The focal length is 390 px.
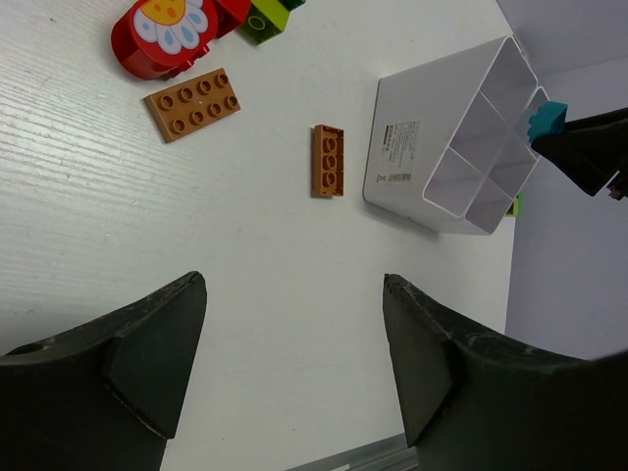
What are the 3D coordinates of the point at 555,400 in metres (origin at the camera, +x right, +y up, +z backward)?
(0.032, -0.021, -0.049)

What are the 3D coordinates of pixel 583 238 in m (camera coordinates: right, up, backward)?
(0.530, 0.001, -0.729)

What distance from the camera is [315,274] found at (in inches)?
14.42

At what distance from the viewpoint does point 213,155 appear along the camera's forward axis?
0.285 metres

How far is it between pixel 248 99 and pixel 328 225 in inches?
5.43

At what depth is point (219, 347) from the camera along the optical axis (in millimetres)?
295

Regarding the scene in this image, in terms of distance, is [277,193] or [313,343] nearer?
[277,193]

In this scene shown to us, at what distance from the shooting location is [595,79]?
0.765 m

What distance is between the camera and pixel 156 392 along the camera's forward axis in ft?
0.334

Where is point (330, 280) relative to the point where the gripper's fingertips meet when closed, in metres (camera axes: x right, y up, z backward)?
(0.029, -0.024, -0.232)

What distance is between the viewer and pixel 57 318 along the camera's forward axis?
0.717 ft

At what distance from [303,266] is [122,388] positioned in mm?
275

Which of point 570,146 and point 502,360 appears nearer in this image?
point 502,360

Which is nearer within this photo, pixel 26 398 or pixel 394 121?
pixel 26 398

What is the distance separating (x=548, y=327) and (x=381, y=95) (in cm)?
60.2

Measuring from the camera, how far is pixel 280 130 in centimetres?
32.9

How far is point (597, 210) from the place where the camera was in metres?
0.723

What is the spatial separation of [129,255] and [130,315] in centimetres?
16.4

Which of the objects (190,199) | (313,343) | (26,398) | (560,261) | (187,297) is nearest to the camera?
(26,398)

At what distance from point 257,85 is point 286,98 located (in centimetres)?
3.1

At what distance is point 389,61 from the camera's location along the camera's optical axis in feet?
1.437

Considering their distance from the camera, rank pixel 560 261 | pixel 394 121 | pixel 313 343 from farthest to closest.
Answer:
pixel 560 261
pixel 394 121
pixel 313 343

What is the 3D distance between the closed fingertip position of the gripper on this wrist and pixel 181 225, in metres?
0.148

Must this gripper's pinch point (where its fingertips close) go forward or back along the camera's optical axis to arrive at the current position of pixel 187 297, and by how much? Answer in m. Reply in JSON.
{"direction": "back", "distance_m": 0.022}

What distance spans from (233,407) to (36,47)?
27.3cm

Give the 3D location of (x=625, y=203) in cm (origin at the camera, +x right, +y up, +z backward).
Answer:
(58.2, 6.5, -69.5)

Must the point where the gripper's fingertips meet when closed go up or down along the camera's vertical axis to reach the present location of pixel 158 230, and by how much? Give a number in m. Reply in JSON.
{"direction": "up", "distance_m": 0.023}
